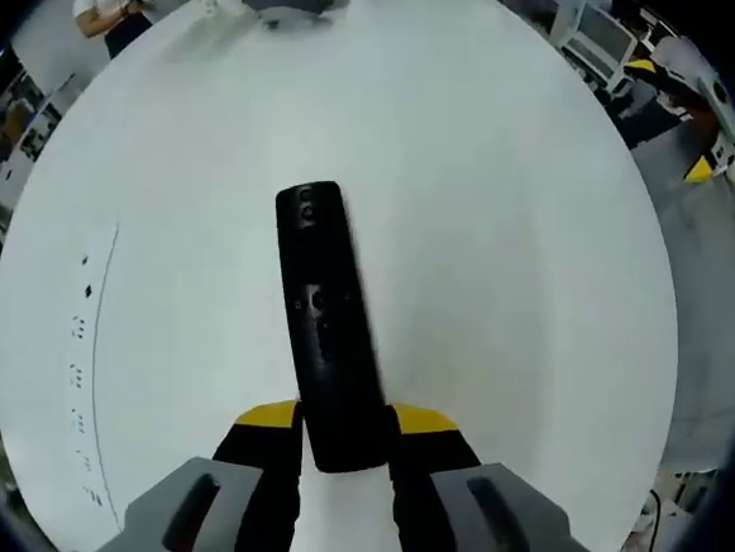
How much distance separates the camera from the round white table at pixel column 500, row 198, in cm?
16.0 cm
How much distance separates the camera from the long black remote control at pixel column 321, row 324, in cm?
11.2 cm
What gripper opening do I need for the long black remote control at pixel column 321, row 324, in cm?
3.5 cm
